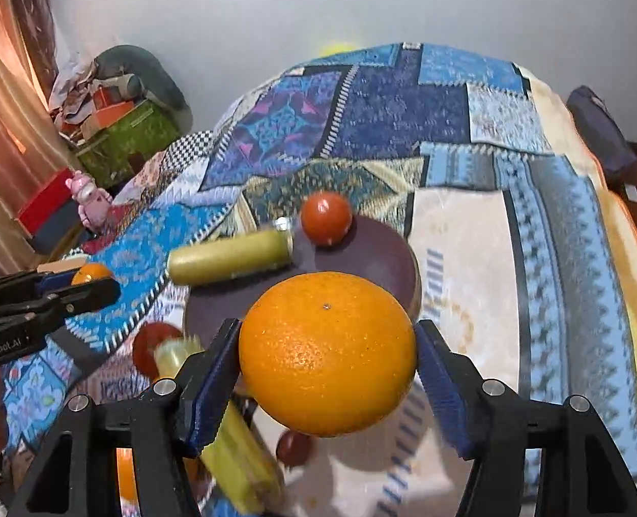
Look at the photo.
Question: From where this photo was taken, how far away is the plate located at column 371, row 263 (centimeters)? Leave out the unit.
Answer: 25.5

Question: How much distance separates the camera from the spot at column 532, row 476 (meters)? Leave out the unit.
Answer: 0.108

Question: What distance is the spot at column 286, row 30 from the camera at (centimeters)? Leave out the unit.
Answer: 111.9

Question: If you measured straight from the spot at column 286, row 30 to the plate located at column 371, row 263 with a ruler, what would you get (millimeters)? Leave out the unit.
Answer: 1342

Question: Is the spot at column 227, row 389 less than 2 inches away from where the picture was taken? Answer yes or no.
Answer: No

